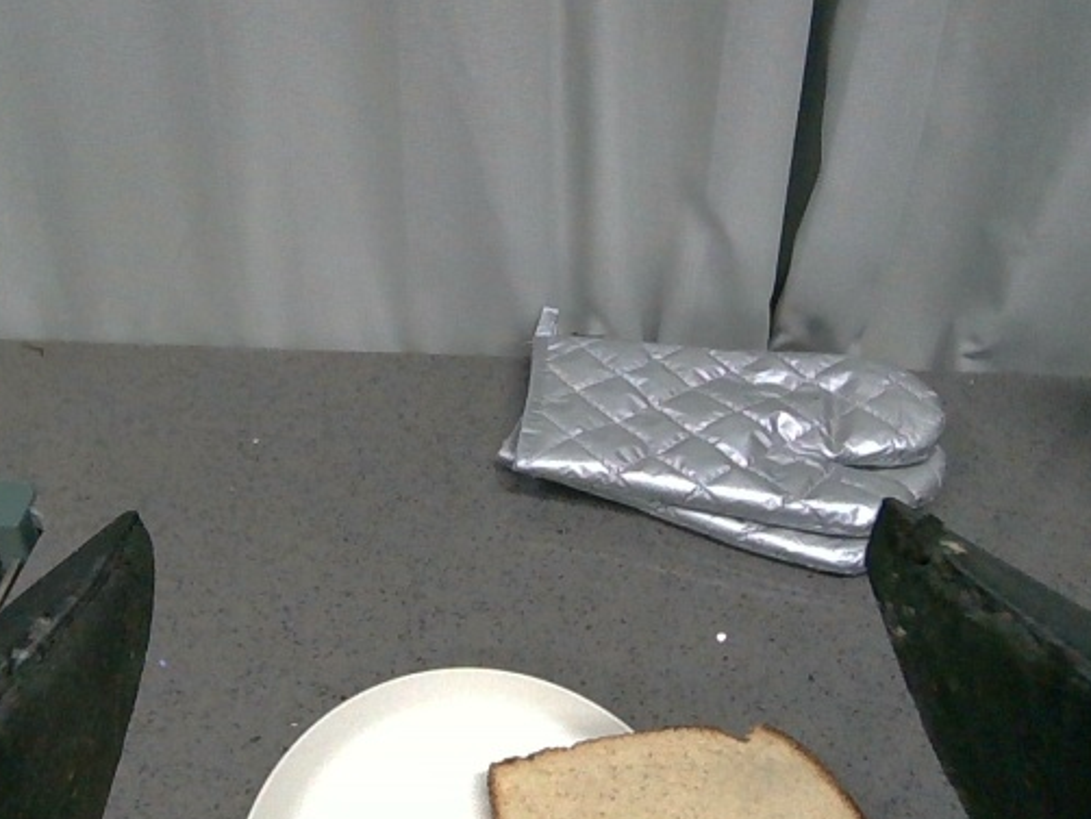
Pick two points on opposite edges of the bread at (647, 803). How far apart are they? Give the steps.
True span ≈ 13.6 cm
Edges: (492, 803), (855, 803)
Span in pixels = 855 − 492 = 363 px
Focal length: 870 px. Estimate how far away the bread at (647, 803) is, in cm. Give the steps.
Distance = focal length × true span ÷ span in pixels = 870 × 13.6 ÷ 363 = 32.6 cm
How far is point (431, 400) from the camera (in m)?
0.599
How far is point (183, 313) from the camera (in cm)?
63.9
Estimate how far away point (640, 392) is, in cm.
55.2
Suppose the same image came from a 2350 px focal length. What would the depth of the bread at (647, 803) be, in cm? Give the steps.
Distance = focal length × true span ÷ span in pixels = 2350 × 13.6 ÷ 363 = 88.0 cm
